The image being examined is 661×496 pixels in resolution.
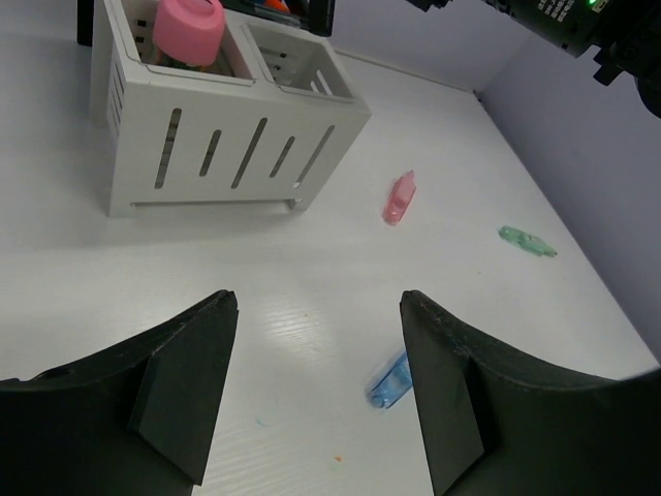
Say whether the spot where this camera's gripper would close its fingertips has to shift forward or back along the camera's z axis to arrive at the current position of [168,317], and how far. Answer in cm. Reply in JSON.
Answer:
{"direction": "forward", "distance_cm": 14.3}

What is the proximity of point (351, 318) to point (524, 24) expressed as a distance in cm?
25.7

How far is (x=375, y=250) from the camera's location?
439mm

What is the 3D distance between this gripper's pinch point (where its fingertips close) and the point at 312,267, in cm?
23.6

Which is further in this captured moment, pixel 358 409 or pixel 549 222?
pixel 549 222

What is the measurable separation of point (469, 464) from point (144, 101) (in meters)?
0.250

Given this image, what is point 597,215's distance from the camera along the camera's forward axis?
0.723 meters

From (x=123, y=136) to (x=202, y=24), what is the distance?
0.289ft

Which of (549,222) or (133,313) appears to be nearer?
(133,313)

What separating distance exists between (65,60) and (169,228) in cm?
20.2

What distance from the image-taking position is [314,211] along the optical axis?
0.427 m

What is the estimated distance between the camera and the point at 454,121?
28.85 inches

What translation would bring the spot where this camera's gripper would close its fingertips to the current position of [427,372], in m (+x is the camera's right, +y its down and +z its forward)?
(0.032, 0.017, -0.038)

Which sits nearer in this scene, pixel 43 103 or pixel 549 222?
pixel 43 103

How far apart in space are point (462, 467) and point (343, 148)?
307 mm

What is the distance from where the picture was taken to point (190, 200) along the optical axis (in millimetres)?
333

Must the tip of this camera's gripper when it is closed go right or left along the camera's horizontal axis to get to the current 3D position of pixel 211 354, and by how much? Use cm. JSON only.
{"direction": "left", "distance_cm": 3.1}

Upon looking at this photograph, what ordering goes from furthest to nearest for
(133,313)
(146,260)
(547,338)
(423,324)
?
(547,338), (146,260), (133,313), (423,324)

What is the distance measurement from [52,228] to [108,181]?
6.2 centimetres

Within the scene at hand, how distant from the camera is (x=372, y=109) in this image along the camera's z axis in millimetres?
609

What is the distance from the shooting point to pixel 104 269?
0.289 meters

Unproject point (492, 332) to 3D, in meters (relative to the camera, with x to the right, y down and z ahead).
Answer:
(0.181, 0.089, 0.460)

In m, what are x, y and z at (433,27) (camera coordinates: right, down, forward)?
(0.179, -0.406, 0.719)

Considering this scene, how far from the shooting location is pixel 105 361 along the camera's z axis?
8.3 centimetres

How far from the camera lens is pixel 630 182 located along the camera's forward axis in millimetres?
680

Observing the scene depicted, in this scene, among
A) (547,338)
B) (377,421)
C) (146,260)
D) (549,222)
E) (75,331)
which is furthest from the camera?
(549,222)

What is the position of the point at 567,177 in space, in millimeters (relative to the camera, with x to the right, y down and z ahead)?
(446, -146, 763)
